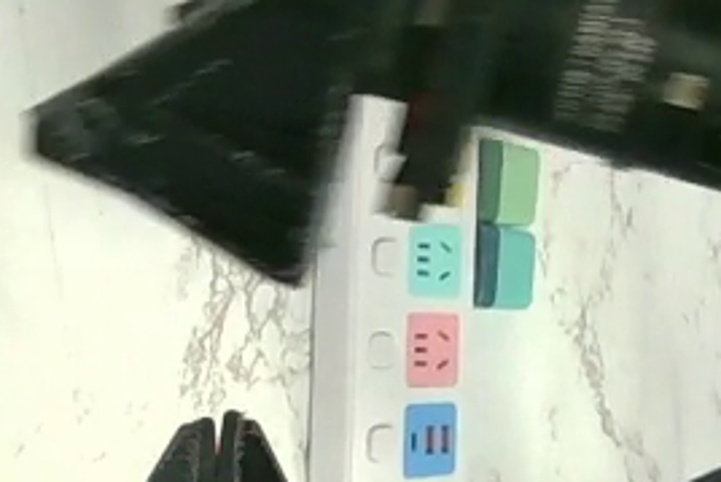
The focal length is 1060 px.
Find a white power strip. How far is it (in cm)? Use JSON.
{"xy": [394, 284], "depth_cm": 47.9}
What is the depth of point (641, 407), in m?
0.637
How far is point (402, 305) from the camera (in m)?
0.482
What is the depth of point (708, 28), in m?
0.215
